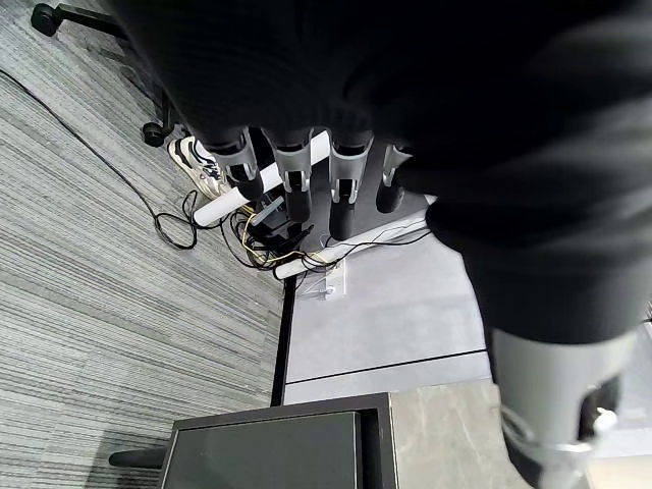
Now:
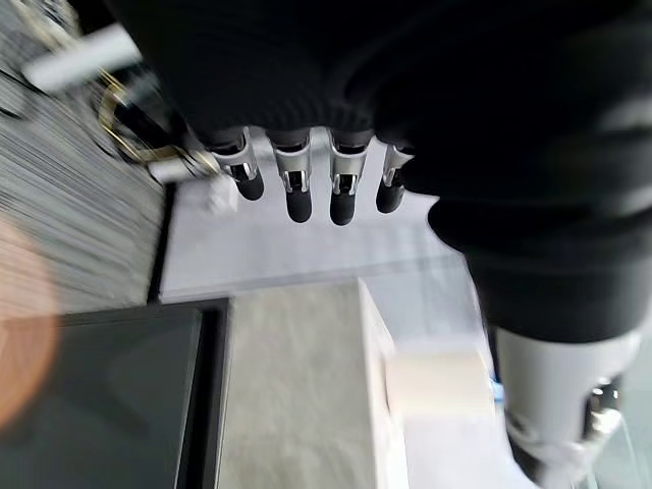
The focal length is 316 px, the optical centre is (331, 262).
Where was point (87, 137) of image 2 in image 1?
[229, 252]
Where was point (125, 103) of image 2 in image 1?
[255, 222]
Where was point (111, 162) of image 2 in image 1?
[247, 270]
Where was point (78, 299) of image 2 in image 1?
[223, 394]
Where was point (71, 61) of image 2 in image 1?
[221, 201]
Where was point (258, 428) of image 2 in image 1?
out of view
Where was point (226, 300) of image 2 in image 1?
[383, 398]
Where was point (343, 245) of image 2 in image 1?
[467, 322]
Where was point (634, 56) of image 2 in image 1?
on the gripper
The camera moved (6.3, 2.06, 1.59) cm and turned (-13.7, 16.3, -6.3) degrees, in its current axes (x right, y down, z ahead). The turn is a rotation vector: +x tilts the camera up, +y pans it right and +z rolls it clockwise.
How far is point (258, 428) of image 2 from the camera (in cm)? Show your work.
Match in image 1: out of view, so can't triangulate
Depth by eye ≈ 32.0 cm
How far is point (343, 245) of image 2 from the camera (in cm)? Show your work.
Match in image 1: (467, 322)
Lens distortion: small
Corrected for the turn = (467, 322) rotated by (13.7, -16.3, 6.3) degrees = (365, 252)
Shift in x = 365 - 343 = 22 px
Pixels from centre = 365 - 331 = 34 px
Depth = (focal length × move right - pixels from centre × move ahead) / shift = (316 × 6.3 - 34 × 1.59) / 22 = (1990.8 - 54.06) / 22 = 1936.74 / 22 = 88.0 cm
